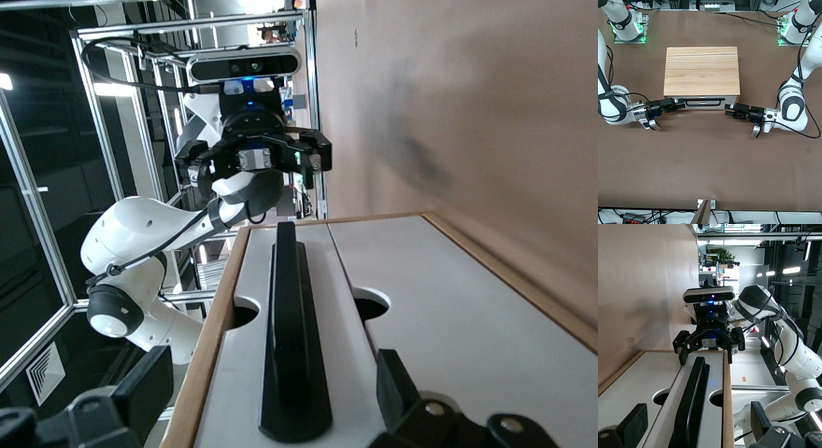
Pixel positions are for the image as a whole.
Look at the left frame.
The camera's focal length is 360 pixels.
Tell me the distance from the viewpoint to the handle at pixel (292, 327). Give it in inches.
6.3
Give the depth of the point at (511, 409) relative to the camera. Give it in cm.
13.4
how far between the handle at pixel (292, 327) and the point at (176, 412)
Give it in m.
0.058
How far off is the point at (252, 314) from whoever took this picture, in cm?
24.2
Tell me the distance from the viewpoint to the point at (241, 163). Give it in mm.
381
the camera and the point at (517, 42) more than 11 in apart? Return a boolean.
False
